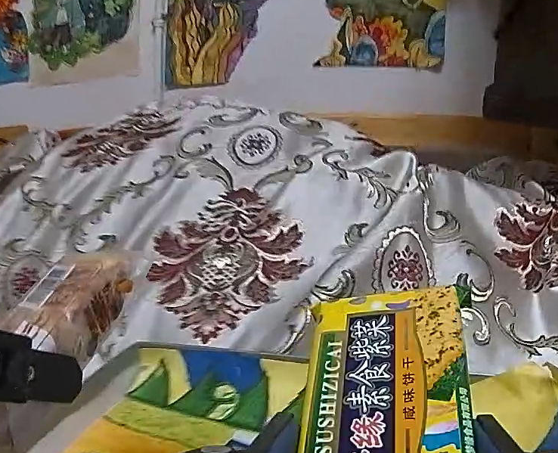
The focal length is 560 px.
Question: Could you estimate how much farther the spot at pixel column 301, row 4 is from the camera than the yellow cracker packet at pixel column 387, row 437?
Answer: 87.9 cm

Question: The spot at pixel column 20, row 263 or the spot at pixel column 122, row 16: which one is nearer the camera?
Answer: the spot at pixel column 20, row 263

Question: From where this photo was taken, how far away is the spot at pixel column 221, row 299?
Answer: 53.1 cm

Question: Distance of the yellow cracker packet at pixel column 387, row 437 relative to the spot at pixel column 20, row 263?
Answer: 51.8 cm

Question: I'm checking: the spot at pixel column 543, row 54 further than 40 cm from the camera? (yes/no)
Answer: yes

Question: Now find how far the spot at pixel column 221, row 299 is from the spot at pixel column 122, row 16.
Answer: 76.9 cm

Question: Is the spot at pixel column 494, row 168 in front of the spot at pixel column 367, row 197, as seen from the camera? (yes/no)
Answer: no

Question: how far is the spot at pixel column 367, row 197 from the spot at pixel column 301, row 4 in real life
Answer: 57.4 cm

